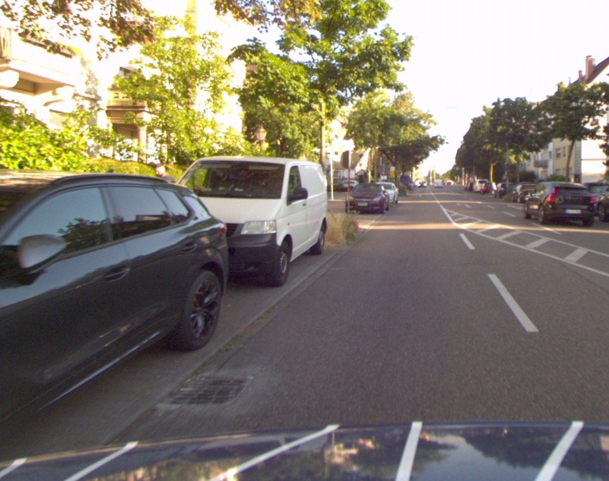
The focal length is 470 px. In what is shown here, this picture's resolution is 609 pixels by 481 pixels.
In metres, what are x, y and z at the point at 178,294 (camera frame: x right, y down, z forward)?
(-0.95, 0.42, 4.35)

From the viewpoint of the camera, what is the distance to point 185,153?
17236mm

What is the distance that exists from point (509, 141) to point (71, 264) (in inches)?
1373

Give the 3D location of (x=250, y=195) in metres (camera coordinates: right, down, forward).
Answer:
(-0.82, -0.81, 8.63)

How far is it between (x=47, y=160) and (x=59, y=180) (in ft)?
1.85

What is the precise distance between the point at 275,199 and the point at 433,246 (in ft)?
16.4

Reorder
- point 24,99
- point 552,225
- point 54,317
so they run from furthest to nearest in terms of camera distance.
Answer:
point 24,99 → point 552,225 → point 54,317

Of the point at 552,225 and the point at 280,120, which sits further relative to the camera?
the point at 280,120

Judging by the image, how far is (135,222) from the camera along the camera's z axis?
418cm

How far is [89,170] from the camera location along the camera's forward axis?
10980 millimetres

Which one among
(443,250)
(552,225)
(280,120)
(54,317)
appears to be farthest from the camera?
(280,120)

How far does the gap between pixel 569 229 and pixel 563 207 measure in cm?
151

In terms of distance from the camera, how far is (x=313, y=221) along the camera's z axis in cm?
910

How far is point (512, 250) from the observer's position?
10.2 meters

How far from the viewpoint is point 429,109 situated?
164 feet

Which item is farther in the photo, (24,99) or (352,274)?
(24,99)

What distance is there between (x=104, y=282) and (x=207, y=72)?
56.5 feet

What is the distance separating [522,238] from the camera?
12.3 m

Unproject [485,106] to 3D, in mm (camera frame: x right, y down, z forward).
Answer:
(20916, -15380, 50320)

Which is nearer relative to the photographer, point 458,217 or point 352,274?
point 352,274

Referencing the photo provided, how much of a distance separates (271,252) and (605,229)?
541 inches

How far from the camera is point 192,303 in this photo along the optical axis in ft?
15.1

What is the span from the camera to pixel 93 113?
20.5 m
